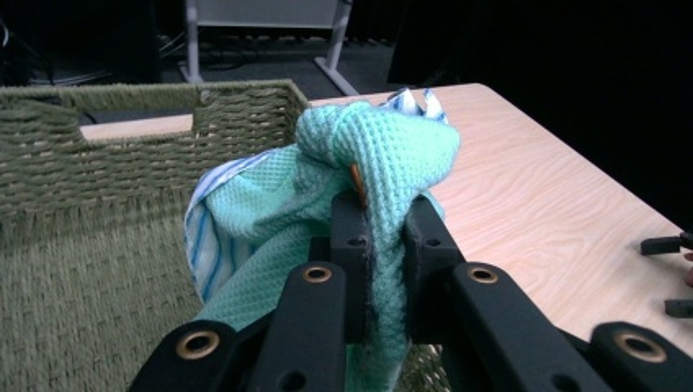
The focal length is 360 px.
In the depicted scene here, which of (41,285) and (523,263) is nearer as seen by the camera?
(41,285)

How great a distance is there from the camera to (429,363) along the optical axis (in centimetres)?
24.2

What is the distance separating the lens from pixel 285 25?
172.0 centimetres

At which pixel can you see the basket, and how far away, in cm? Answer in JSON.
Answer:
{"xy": [98, 164], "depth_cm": 28.9}

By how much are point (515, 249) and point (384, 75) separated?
1.971m

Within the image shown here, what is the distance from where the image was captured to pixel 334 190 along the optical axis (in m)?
0.108

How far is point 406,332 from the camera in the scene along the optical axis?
8.5 centimetres

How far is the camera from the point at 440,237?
80 millimetres

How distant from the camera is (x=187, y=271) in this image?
29.1cm

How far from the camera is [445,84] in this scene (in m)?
1.730

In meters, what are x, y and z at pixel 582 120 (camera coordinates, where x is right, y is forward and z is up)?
(0.763, 1.139, 0.247)

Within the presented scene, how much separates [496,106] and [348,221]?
68.4 cm

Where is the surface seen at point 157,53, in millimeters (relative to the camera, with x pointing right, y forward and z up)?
(-673, 1256, 511)

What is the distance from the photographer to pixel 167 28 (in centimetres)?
179.0

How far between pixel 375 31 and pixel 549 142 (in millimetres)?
2156

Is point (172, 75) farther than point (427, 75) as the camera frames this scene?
No

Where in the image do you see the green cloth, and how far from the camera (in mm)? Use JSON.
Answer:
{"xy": [384, 164], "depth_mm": 93}

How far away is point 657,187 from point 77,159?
127.2cm

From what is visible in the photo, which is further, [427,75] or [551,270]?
[427,75]
